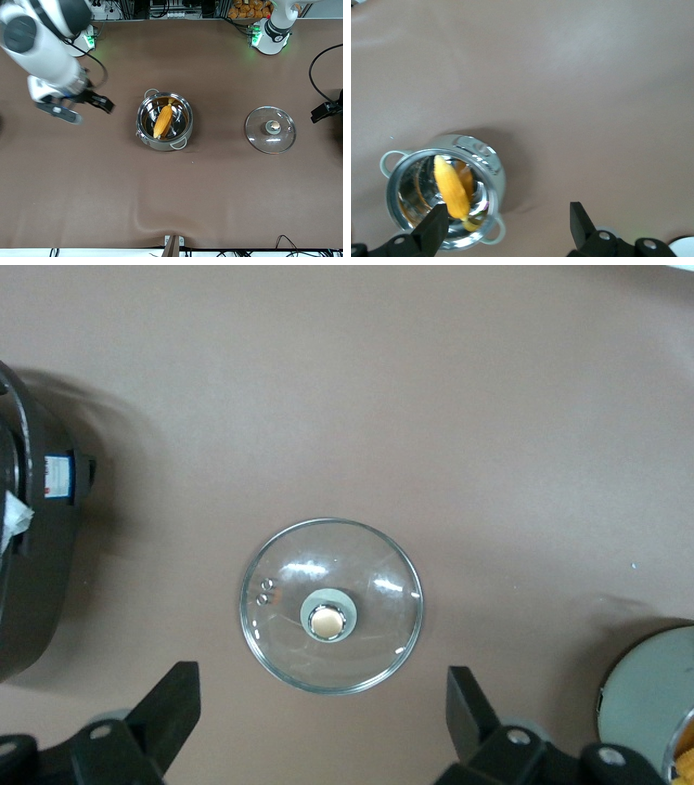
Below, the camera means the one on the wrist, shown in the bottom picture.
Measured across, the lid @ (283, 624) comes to 244 mm.
